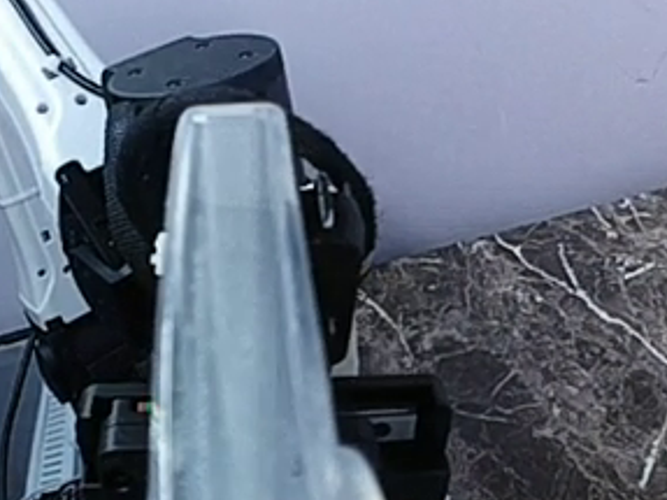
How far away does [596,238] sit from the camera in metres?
0.792

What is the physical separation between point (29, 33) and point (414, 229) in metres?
0.567

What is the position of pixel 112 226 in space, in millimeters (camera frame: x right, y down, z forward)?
(-89, -10, 314)

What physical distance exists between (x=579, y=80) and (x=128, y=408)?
29.43 inches

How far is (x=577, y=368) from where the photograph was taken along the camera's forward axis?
24.94 inches

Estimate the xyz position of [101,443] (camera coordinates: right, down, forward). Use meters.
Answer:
(-0.063, 0.052, 0.205)

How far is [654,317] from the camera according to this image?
66.8cm

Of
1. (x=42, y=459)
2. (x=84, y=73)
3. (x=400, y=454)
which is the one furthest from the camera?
(x=42, y=459)

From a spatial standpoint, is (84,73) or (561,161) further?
(561,161)

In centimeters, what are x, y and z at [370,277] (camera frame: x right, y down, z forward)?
(3.7, 2.8, 79.8)

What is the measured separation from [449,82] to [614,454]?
1.373ft

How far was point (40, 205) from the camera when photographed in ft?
1.627

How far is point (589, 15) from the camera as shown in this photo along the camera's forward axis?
807mm

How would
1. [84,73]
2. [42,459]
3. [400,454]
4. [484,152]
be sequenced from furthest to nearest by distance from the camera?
[484,152], [42,459], [84,73], [400,454]

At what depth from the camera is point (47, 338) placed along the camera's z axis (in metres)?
0.548

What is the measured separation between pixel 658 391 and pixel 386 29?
421mm

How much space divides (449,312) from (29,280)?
377 millimetres

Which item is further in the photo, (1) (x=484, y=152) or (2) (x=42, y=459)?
(1) (x=484, y=152)

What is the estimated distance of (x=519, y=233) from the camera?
0.824m

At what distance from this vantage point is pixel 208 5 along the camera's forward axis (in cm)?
71.2

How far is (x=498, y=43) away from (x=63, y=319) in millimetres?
516

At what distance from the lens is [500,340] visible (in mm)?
682
